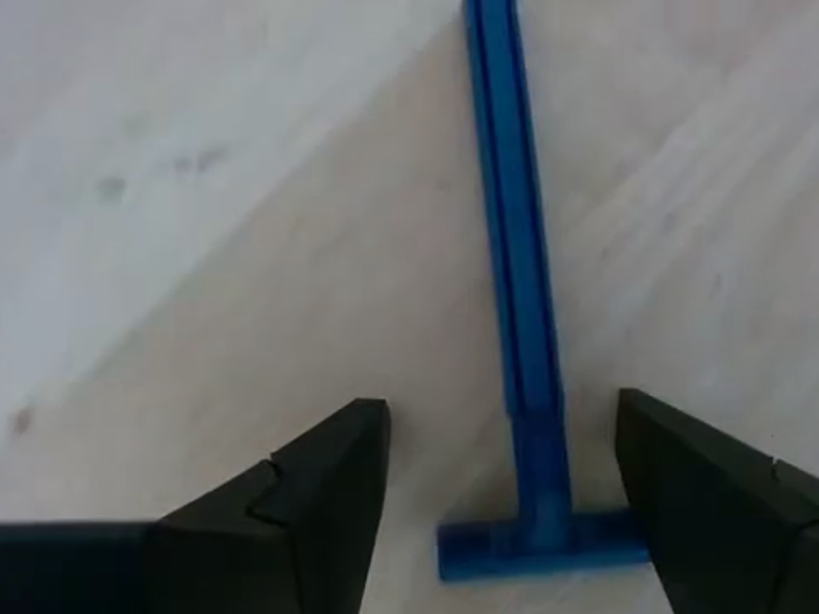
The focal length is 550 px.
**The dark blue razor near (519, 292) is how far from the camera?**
10.1 centimetres

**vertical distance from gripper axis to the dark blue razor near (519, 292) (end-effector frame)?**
up 2.4 centimetres

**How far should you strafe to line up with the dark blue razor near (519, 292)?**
right 0.3 centimetres

